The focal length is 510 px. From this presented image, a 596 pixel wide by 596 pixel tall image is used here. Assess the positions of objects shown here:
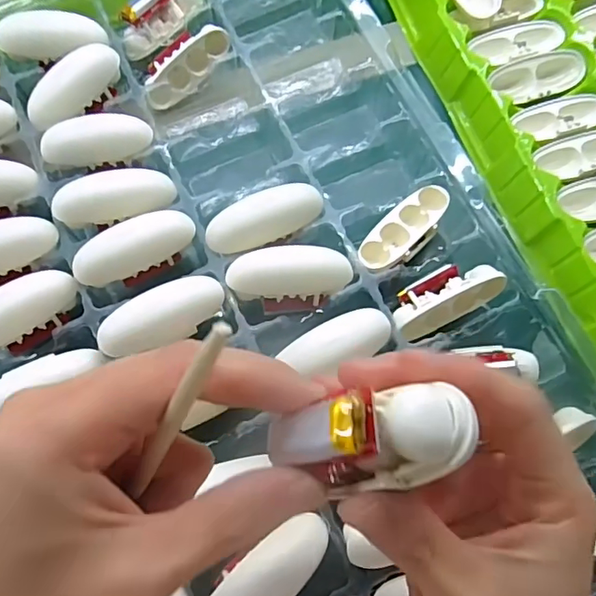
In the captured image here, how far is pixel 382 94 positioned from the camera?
34.7 cm

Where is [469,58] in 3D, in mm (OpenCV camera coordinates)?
(110, -152, 337)

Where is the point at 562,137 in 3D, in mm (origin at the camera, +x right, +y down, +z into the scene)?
(161, -97, 318)

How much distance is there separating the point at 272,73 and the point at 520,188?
0.598ft

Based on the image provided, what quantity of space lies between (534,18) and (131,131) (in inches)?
10.99

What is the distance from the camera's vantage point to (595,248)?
30.2 cm

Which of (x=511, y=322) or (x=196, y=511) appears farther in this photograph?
(x=511, y=322)

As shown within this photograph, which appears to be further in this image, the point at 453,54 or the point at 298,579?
the point at 453,54

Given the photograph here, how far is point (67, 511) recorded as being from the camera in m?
0.112

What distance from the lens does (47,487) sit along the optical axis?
109mm

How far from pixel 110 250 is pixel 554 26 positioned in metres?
0.324

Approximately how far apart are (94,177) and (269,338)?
0.135 m

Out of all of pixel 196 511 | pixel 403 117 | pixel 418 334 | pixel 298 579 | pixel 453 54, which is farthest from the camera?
pixel 453 54

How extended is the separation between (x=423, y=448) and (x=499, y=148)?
10.30 inches

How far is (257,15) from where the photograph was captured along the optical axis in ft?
1.213

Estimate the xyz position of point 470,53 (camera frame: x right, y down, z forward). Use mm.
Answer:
(110, -156, 338)

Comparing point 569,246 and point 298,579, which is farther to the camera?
point 569,246

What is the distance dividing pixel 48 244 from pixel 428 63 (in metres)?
0.275

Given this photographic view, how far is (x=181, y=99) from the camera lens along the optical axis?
35.1cm

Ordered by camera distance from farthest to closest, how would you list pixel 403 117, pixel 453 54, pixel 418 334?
pixel 453 54 > pixel 403 117 > pixel 418 334

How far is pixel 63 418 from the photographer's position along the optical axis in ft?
0.361

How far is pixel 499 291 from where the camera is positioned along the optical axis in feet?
0.906

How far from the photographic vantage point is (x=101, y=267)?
0.894 ft
